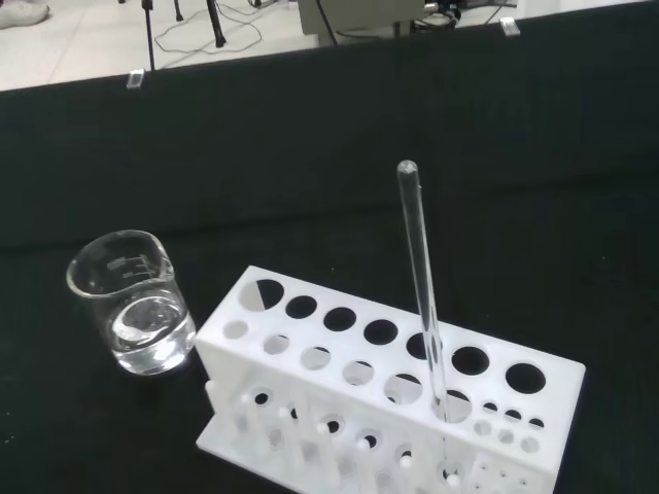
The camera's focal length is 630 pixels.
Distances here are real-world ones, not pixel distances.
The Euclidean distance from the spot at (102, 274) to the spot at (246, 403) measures 0.171m.
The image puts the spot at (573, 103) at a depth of 0.699m.
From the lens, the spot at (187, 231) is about 0.618m away.
